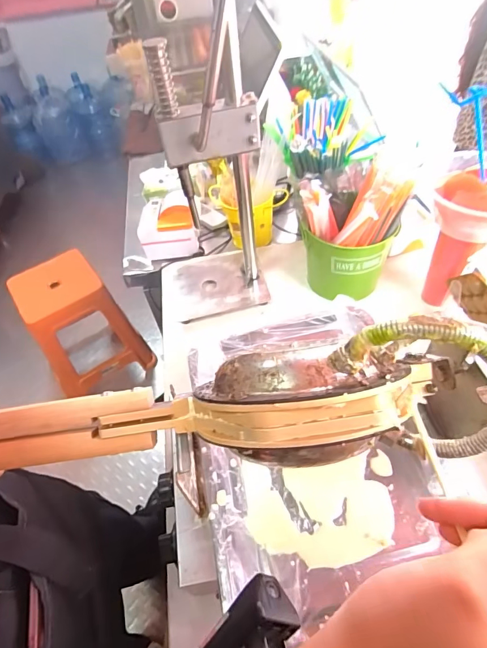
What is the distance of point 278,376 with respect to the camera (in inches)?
11.61

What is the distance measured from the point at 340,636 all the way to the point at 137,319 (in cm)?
174.4

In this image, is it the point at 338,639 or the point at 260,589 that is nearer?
the point at 338,639

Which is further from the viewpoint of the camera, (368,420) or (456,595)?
(368,420)

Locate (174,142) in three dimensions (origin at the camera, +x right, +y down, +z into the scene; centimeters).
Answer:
(-9.2, -24.2, 52.1)

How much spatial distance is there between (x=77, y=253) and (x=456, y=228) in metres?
1.26

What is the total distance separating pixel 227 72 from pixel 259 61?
0.65m

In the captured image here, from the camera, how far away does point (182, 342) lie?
721mm

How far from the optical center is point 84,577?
0.41 m

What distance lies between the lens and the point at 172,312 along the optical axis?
28.90 inches

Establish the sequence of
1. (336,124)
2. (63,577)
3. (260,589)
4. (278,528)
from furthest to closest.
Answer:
(336,124), (278,528), (63,577), (260,589)

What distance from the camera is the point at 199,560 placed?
397 mm

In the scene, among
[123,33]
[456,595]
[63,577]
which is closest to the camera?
[456,595]

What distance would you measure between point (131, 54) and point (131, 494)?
156.8 centimetres

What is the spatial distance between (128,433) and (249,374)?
12.5 centimetres

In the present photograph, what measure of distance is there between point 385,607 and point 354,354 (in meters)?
0.16

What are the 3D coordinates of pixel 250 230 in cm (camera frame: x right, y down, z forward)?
(1.2, -16.8, 70.6)

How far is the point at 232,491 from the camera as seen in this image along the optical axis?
0.42 metres

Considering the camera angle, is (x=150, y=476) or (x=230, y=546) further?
(x=150, y=476)

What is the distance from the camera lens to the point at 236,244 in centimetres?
87.0

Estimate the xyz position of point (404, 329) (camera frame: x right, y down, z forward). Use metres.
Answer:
(0.107, 0.004, 0.260)

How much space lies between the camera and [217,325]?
2.372ft

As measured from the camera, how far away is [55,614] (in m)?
0.36
